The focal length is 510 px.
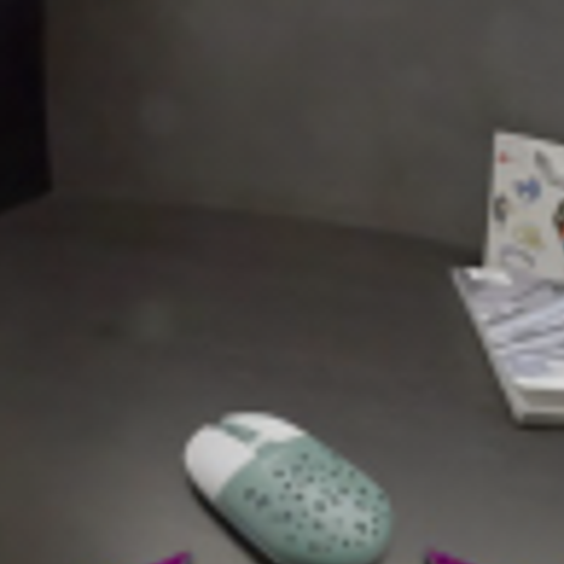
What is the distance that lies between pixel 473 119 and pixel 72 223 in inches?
20.39

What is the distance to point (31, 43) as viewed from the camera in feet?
2.298

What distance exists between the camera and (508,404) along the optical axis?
0.301 meters

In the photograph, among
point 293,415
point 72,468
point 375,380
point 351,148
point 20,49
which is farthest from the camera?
point 20,49

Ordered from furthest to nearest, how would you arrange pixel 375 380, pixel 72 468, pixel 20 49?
1. pixel 20 49
2. pixel 375 380
3. pixel 72 468

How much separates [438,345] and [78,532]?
0.279 meters

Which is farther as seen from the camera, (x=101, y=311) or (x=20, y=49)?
(x=20, y=49)

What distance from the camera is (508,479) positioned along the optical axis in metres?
0.237

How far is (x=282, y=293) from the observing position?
446mm

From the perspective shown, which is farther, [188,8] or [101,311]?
[188,8]

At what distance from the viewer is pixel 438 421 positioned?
28.5 centimetres

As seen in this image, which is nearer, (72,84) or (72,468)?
(72,468)

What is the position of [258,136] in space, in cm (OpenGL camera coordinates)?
(-3.0, 18.9, -64.0)

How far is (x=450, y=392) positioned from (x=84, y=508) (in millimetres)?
231

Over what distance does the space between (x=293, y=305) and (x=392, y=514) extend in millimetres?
228

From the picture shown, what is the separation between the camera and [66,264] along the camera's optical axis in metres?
0.508

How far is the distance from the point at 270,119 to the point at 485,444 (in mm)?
487

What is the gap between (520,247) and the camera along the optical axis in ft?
1.609

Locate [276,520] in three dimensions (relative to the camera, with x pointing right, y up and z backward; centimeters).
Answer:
(-0.3, -9.6, -19.1)

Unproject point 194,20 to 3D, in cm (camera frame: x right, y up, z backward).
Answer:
(-11.7, 35.8, -61.5)

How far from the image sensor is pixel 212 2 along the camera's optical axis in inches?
23.49

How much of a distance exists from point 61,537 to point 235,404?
0.433 ft

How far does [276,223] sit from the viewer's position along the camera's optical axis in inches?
24.91
